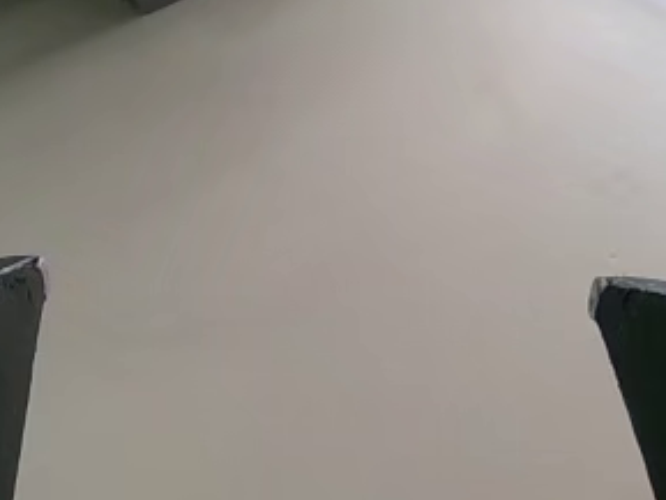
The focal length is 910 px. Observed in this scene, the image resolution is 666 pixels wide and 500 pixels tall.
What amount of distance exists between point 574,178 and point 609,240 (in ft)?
0.081

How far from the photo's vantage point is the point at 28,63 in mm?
309

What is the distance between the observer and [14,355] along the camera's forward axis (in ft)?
0.293

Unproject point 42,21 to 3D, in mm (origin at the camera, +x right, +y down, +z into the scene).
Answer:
(-106, -83, 323)

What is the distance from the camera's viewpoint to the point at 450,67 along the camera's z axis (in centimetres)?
29.9

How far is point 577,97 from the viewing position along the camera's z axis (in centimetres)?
28.7

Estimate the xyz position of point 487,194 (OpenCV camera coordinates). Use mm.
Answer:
(43, -16, 260)

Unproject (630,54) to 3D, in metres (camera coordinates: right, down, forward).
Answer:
(0.095, -0.063, 0.299)

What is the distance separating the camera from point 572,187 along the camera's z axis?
0.261m

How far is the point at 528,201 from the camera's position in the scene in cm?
25.8

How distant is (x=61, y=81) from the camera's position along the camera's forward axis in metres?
0.302

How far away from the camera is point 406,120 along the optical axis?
28.2 centimetres

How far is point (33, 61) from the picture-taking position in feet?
1.014
